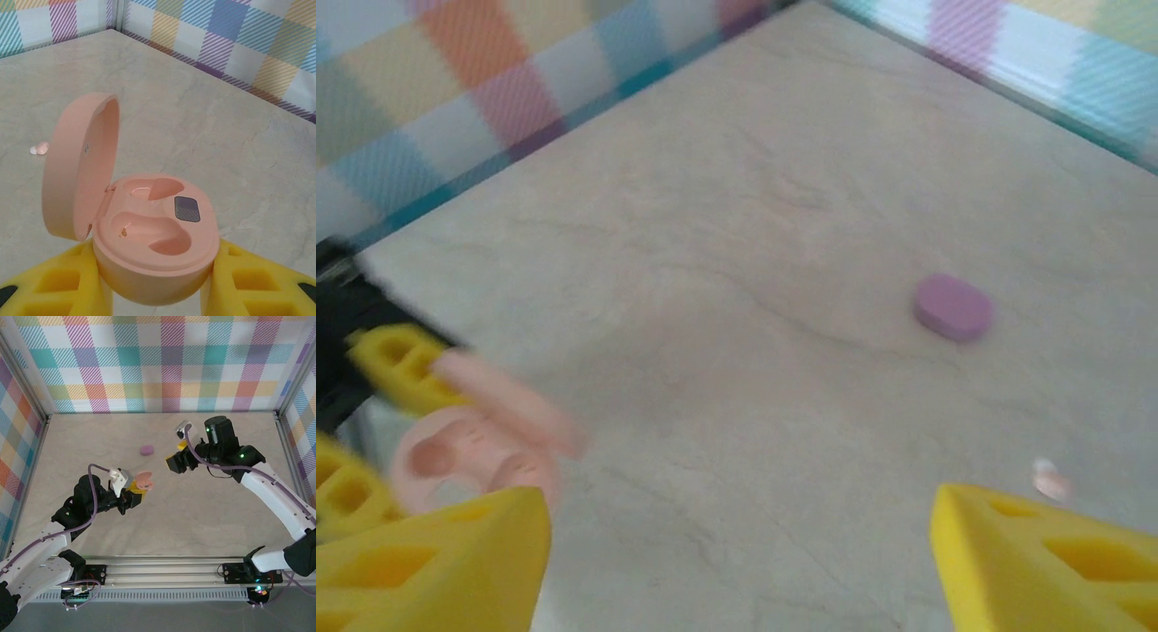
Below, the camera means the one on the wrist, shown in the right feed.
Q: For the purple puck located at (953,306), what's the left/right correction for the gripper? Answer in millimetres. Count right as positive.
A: +169
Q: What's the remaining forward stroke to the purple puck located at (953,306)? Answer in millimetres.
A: 294
